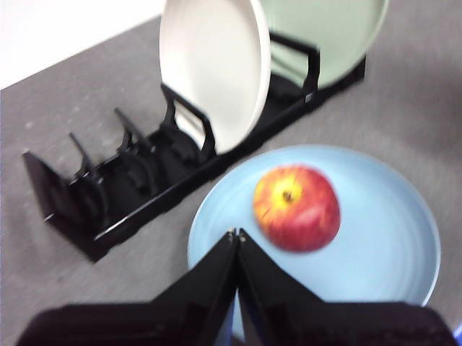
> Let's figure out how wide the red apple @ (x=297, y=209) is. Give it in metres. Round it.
Roughly 0.07 metres
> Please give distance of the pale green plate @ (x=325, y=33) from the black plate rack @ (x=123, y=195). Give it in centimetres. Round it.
Roughly 30 centimetres
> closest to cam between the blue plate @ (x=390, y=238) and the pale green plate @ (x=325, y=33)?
The blue plate
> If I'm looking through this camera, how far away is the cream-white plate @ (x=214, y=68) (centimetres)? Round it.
Roughly 37 centimetres
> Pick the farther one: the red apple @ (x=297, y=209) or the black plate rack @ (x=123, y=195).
The black plate rack
